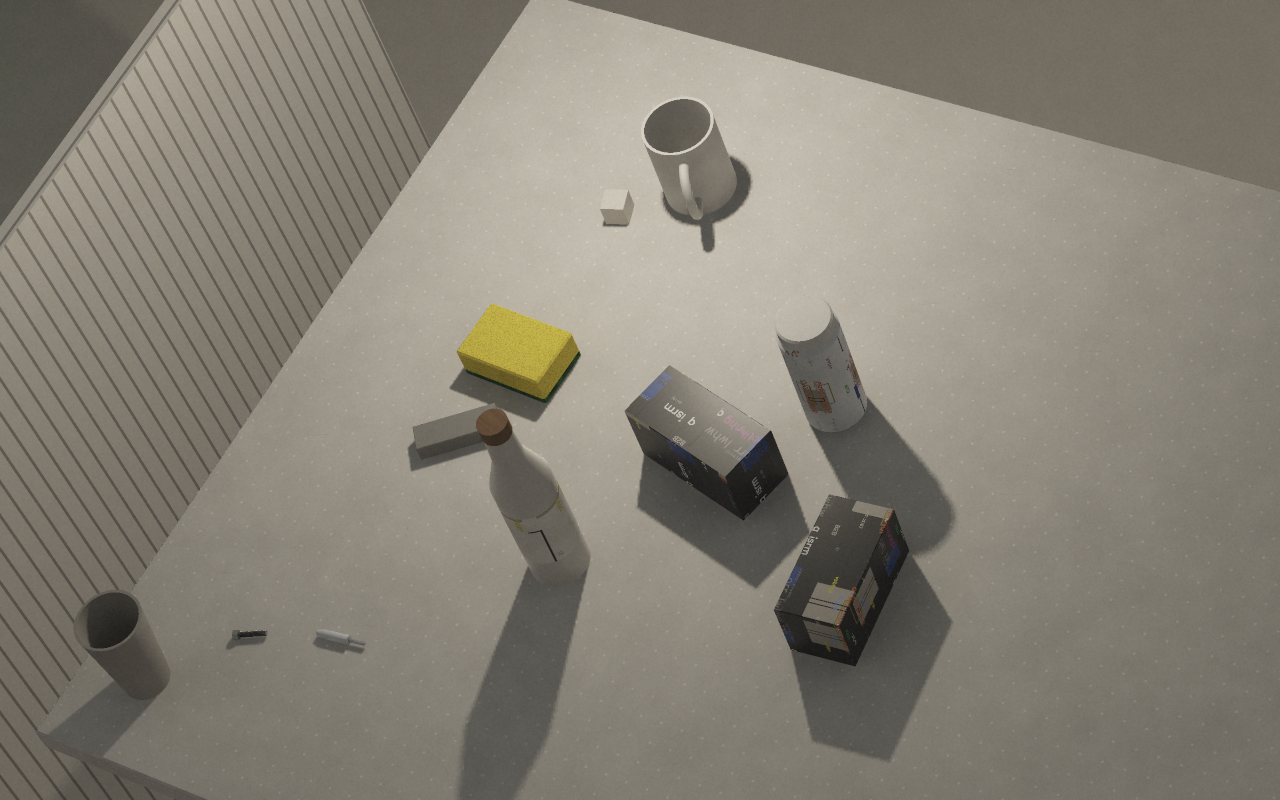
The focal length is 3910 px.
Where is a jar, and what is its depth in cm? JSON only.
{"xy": [820, 364], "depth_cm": 364.4}
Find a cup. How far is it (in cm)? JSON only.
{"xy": [123, 643], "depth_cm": 367.3}
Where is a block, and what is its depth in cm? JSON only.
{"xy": [448, 433], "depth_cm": 383.2}
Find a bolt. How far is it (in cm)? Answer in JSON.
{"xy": [239, 634], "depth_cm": 377.0}
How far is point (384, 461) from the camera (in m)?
3.857
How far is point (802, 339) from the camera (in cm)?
362.1
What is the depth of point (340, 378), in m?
3.933
